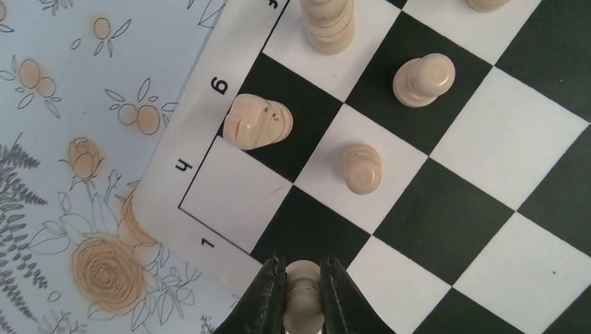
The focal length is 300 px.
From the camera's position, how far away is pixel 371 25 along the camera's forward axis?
0.11 meters

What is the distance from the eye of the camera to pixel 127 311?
14.7cm

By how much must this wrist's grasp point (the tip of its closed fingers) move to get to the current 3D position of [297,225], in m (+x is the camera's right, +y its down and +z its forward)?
(-0.002, -0.010, 0.029)

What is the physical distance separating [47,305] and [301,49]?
18.0cm

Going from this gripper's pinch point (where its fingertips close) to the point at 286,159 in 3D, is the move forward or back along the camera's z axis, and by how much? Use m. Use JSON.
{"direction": "forward", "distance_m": 0.025}

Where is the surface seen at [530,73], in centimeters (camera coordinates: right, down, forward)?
(7.9, -3.2, 10.1)

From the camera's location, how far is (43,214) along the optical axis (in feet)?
0.48

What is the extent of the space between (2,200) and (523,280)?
0.776 feet

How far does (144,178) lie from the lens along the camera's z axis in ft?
0.43

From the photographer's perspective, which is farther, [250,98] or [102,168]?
[102,168]

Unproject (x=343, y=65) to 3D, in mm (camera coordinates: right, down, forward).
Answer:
(17, -37, 111)

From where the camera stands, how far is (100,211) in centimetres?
14.1

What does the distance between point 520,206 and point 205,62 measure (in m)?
0.13

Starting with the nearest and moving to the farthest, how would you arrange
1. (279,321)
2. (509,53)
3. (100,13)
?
(279,321), (509,53), (100,13)

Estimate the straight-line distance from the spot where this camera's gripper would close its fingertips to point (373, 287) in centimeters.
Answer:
4.3

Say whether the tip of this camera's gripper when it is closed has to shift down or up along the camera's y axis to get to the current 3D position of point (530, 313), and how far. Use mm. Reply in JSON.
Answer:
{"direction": "down", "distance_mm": 22}

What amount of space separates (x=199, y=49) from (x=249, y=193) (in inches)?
2.44

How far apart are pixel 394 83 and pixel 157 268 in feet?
0.43

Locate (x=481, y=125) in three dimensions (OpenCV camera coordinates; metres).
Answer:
(0.066, -0.014, 0.106)

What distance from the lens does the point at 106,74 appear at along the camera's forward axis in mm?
129

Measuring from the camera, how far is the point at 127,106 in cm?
13.0

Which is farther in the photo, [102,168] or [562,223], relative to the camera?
[102,168]

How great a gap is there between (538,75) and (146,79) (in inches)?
5.80

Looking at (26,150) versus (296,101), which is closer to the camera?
(296,101)

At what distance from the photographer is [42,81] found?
135 mm

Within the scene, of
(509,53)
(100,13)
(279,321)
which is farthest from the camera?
(100,13)

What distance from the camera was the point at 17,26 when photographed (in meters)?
0.13
